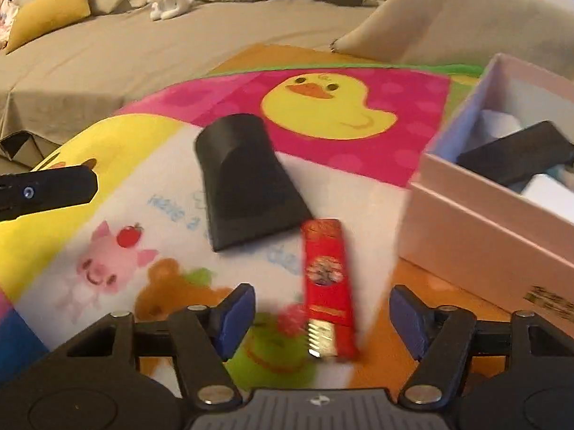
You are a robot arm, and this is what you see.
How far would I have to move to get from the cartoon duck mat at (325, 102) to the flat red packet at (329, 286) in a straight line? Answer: ~192mm
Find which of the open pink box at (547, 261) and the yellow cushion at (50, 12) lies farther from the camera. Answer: I'd go with the yellow cushion.
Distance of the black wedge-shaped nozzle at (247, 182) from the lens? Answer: Roughly 183mm.
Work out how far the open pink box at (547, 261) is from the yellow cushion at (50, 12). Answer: Straight line: 1681mm.
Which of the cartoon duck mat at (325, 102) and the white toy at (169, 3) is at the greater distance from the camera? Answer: That's the white toy.
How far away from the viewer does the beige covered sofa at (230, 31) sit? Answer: Roughly 666mm.
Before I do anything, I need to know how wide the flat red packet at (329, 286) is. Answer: It measures about 22mm.
